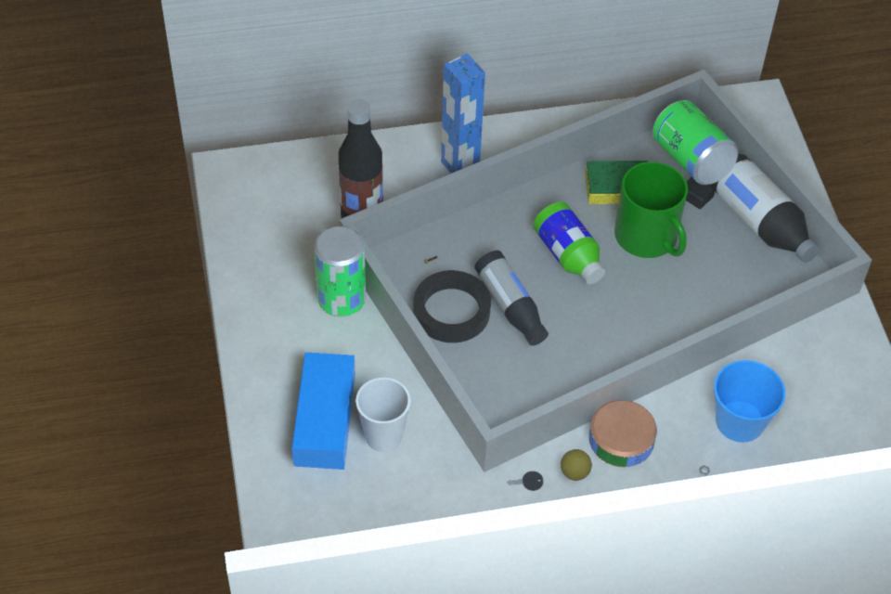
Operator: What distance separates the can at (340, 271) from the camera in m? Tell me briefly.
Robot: The estimated depth of the can at (340, 271) from the camera is 2.18 metres.
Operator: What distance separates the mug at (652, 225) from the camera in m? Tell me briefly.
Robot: The estimated depth of the mug at (652, 225) from the camera is 2.28 metres.
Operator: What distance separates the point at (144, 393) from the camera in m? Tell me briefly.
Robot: The estimated depth of the point at (144, 393) from the camera is 2.98 metres.
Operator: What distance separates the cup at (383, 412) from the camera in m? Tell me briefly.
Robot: The estimated depth of the cup at (383, 412) from the camera is 2.16 metres.
